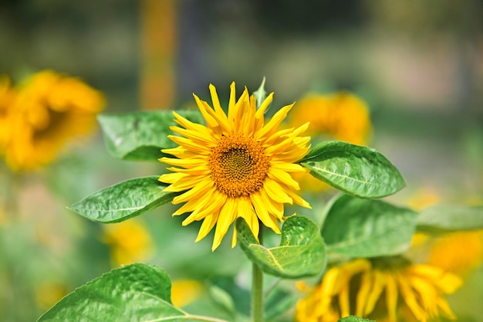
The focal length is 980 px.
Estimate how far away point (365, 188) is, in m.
0.83
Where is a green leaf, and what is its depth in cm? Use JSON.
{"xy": [123, 200], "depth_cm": 84.7}
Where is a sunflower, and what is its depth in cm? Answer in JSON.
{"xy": [234, 166], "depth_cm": 86.2}
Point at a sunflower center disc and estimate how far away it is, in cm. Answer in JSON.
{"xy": [238, 165], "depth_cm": 86.1}
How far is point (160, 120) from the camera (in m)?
0.96
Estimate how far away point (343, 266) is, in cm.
97.8
